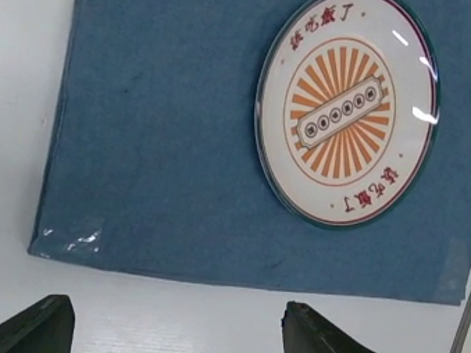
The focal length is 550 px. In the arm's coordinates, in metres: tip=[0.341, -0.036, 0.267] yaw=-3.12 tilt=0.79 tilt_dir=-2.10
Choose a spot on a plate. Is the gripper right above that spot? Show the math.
Plate: pixel (345, 109)
Going straight down, the gripper lands at: (12, 197)
Offset right in the picture ≈ 0.278 m
Offset up in the picture ≈ 0.063 m
Picture right, in the arm's axes = (cos(yaw), sin(yaw)) = (cos(-3.12), sin(-3.12)) = (-1.000, -0.022)
Picture up, in the arm's axes = (-sin(yaw), cos(yaw)) = (0.022, -1.000)
Move = offset right · picture right + offset up · picture up = 0.278 · (-1.000, -0.022) + 0.063 · (0.022, -1.000) = (-0.277, -0.069) m
Goal = tip + move = (0.341, -0.036) + (-0.277, -0.069) = (0.064, -0.105) m
Distance to move = √((-0.277)² + (-0.069)²) = 0.285 m
Lined up (within 0.02 m)? 0.285 ≥ 0.02, so no
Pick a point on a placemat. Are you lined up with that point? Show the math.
Placemat: pixel (157, 189)
Going straight down, the gripper lands at: (12, 197)
Offset right in the picture ≈ 0.103 m
Offset up in the picture ≈ 0.001 m
Picture right, in the arm's axes = (cos(yaw), sin(yaw)) = (cos(-3.12), sin(-3.12)) = (-1.000, -0.022)
Picture up, in the arm's axes = (-sin(yaw), cos(yaw)) = (0.022, -1.000)
Move = offset right · picture right + offset up · picture up = 0.103 · (-1.000, -0.022) + 0.001 · (0.022, -1.000) = (-0.103, -0.003) m
Goal = tip + move = (0.341, -0.036) + (-0.103, -0.003) = (0.238, -0.039) m
Distance to move = √((-0.103)² + (-0.003)²) = 0.103 m
Lined up (within 0.02 m)? 0.103 ≥ 0.02, so no
